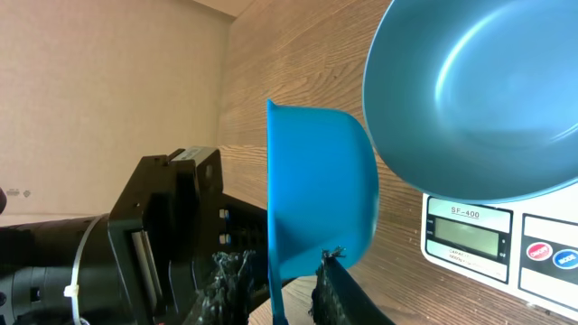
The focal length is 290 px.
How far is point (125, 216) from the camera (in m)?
0.11
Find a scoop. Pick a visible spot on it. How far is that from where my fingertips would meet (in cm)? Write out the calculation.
Where the fingertips would meet: at (286, 268), depth ≈ 9.5 cm
Scoop: at (321, 194), depth ≈ 10.6 cm
Forward = object depth - fingertip depth = 10.6 - 9.5 = 1.1 cm
Right of the fingertips ≈ 1.3 cm
Down from the fingertips ≈ -2.3 cm
Total distance = √(forward² + right² + down²) = √(1.1² + 1.3² + (-2.3)²) = 2.9 cm
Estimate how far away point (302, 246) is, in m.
0.10
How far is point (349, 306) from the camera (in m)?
0.06
